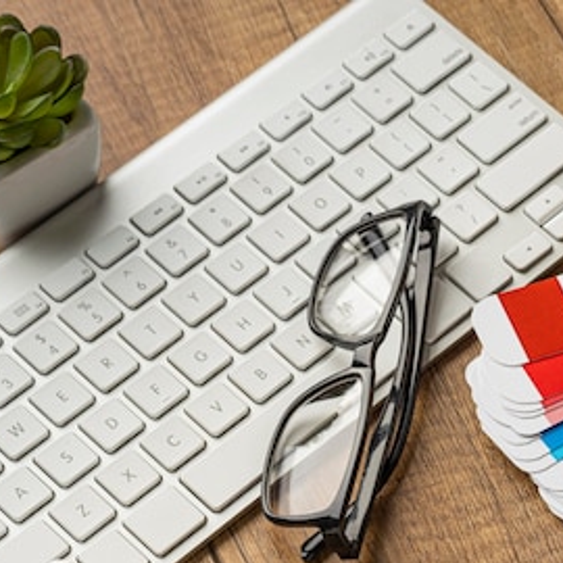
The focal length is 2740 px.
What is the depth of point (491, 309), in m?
0.967
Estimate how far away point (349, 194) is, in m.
1.000
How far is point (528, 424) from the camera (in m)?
0.943
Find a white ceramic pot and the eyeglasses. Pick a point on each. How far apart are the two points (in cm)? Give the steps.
White ceramic pot: at (17, 182), depth ≈ 97.6 cm
Eyeglasses: at (347, 403), depth ≈ 95.1 cm
Gap in the image plane ≈ 14.3 cm
Depth gap = 97.6 - 95.1 = 2.5 cm
Straight-line distance = √(gap in the image plane² + depth gap²) = √(14.3² + 2.5²) = 14.5 cm
